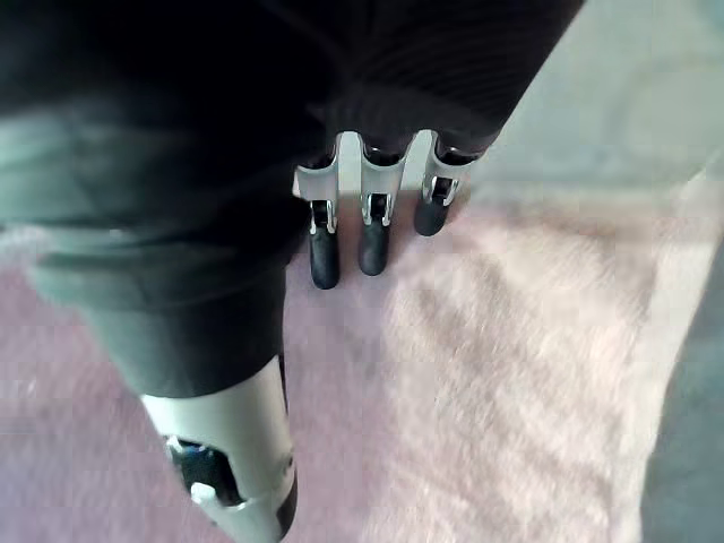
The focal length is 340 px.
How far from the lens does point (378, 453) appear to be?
18.7 cm

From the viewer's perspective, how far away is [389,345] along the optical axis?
195 mm

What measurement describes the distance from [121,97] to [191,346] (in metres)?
0.041

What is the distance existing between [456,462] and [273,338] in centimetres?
15.7

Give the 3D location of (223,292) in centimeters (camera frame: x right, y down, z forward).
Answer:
(-2.3, 0.2, 6.2)

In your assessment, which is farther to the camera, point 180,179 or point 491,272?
point 491,272

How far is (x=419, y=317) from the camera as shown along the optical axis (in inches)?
7.82

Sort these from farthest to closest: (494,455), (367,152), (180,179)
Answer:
1. (494,455)
2. (367,152)
3. (180,179)

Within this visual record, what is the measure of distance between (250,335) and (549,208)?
205 millimetres

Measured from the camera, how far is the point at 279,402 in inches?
3.49

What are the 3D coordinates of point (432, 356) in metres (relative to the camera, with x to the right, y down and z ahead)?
(0.047, 0.042, 0.195)

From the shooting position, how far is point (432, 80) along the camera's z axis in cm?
7.1

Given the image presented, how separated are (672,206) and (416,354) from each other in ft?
0.602

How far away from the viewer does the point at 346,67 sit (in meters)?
0.060

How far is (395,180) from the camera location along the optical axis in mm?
140

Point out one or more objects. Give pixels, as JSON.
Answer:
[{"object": "grey wall", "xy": [635, 91]}]

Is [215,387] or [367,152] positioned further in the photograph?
[367,152]

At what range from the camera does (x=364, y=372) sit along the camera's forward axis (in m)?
0.192
